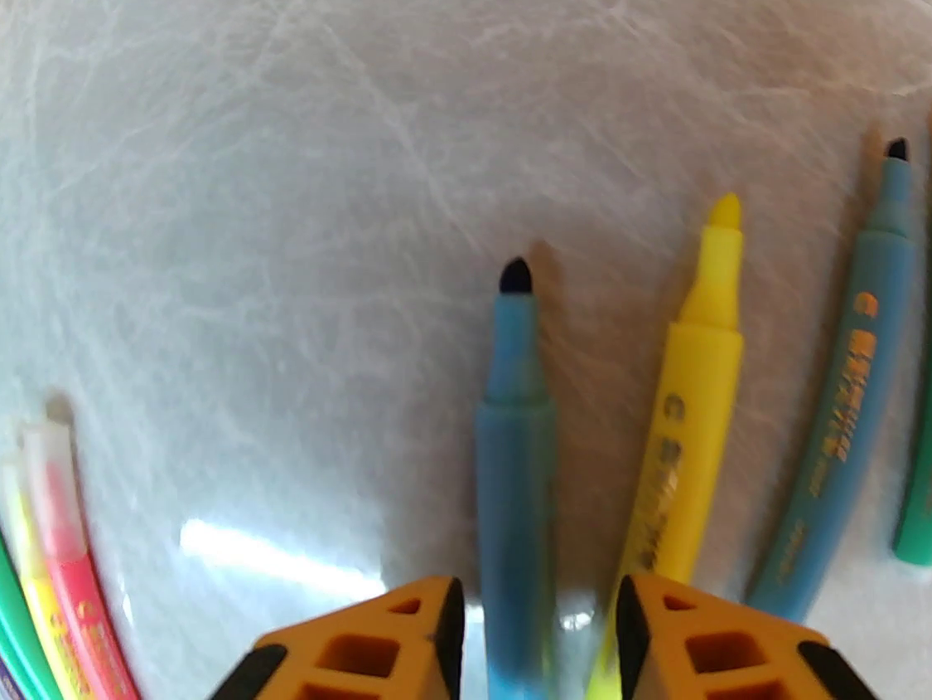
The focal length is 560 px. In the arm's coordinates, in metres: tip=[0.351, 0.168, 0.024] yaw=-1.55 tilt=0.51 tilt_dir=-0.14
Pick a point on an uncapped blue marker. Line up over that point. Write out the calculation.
Uncapped blue marker: at (514, 430)
Spot straight below the gripper: (534, 568)
Offset right in the picture ≈ -0.003 m
Offset up in the picture ≈ 0.027 m
Picture right, in the arm's axes = (cos(yaw), sin(yaw)) = (cos(-1.55), sin(-1.55)) = (0.021, -1.000)
Picture up, in the arm's axes = (-sin(yaw), cos(yaw)) = (1.000, 0.021)
Move = offset right · picture right + offset up · picture up = -0.003 · (0.021, -1.000) + 0.027 · (1.000, 0.021) = (0.027, 0.004) m
Goal = tip + move = (0.351, 0.168) + (0.027, 0.004) = (0.378, 0.172) m
Length of the move = √(0.027² + 0.004²) = 0.027 m
Lined up to begin with (within 0.02 m)? 0.027 ≥ 0.02, so no
